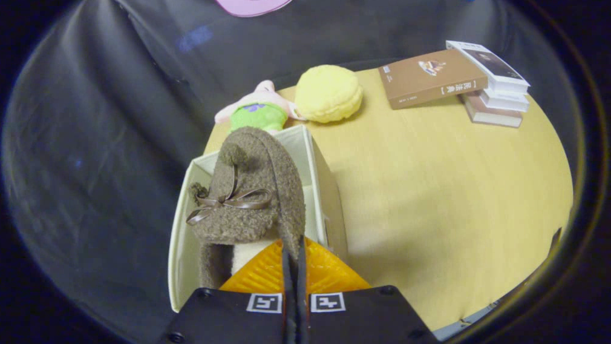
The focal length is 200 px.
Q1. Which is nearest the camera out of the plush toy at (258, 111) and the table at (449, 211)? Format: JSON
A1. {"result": "table"}

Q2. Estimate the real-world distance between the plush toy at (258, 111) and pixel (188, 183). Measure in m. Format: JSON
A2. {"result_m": 0.25}

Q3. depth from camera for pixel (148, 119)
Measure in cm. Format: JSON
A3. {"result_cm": 56}

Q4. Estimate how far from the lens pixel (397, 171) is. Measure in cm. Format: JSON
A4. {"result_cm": 35}

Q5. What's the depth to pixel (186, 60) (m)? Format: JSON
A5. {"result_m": 0.55}

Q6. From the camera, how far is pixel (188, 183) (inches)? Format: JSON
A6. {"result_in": 11}

